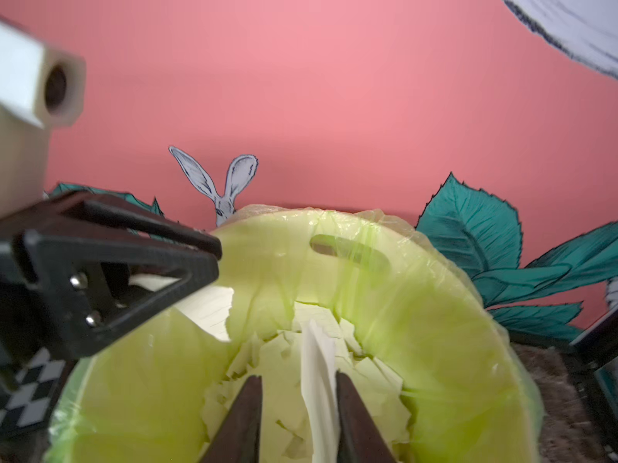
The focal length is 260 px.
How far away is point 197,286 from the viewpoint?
144 millimetres

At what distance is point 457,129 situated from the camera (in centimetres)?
34.5

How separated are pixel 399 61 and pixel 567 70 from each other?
16.7 cm

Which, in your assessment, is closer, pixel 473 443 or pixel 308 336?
pixel 308 336

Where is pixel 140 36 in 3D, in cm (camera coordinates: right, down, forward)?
(-23.8, -25.5, 35.4)

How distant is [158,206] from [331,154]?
39.0 cm

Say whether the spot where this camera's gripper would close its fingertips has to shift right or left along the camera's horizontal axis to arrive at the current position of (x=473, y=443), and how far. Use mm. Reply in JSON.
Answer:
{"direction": "right", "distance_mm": 106}

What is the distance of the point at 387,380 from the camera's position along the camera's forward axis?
0.987ft

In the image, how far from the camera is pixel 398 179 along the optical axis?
1.312 feet

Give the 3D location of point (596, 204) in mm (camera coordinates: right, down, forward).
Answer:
(365, -32, 356)

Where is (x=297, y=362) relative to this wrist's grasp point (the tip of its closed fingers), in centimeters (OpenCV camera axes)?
(-1.0, 10.6, 23.7)

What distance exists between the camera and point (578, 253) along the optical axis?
398mm

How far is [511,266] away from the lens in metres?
0.437

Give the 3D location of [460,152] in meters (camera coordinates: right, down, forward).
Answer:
(0.200, -0.097, 0.360)

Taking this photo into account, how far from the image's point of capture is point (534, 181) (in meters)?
0.358

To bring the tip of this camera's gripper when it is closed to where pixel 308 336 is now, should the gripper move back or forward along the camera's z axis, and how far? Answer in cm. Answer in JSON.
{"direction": "forward", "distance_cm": 2.0}

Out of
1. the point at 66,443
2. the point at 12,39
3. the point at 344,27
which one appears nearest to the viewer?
the point at 12,39

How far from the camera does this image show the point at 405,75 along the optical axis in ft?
1.066

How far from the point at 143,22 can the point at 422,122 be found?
0.395m

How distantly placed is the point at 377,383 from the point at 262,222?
0.216m

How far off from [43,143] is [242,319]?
0.249 m

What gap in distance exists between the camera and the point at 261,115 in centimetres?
38.7

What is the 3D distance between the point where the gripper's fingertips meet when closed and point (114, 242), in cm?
10.2

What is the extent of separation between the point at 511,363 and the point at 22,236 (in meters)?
0.249

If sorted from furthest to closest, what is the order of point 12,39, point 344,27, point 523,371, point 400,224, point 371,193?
point 371,193, point 344,27, point 400,224, point 523,371, point 12,39

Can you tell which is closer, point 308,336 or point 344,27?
point 308,336

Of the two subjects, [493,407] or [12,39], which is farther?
[493,407]
